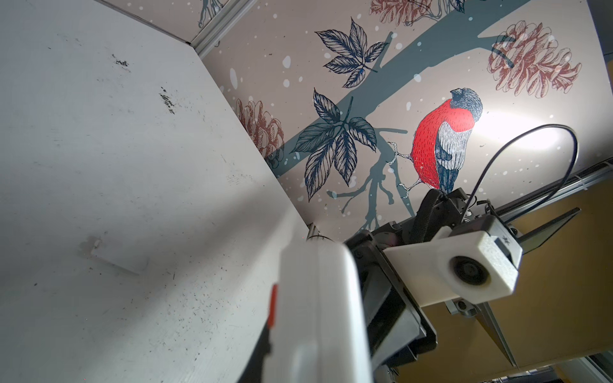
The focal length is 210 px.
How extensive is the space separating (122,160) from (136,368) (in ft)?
0.836

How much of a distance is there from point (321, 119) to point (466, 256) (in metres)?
0.667

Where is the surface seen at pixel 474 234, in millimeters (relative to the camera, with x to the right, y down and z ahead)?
(105, 27, 133)

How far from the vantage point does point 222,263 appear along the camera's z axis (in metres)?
0.385

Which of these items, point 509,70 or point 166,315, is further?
point 509,70

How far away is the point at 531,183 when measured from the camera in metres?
0.685

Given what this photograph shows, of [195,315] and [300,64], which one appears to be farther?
[300,64]

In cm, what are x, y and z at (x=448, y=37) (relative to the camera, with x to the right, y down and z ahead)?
(40.6, -39.7, 61.1)

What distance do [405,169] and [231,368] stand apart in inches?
27.02

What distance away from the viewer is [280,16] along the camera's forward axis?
69.2cm

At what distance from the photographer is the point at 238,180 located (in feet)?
1.825

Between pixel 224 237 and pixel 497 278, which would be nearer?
pixel 497 278

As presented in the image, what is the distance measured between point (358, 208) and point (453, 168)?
0.332 metres

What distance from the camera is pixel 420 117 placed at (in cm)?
68.1

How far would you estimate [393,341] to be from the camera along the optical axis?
0.144 m

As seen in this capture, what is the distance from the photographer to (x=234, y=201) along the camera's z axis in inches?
19.68

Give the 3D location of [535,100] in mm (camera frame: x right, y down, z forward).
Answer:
(656, -230, 611)

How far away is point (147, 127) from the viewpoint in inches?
15.41

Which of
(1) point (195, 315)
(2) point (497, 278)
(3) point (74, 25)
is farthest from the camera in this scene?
(3) point (74, 25)

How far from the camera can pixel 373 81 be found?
681 millimetres

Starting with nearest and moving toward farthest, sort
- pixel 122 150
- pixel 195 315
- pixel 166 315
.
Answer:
pixel 166 315 → pixel 195 315 → pixel 122 150

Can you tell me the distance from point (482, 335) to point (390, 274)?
108.6 cm

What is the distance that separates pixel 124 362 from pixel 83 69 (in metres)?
0.395
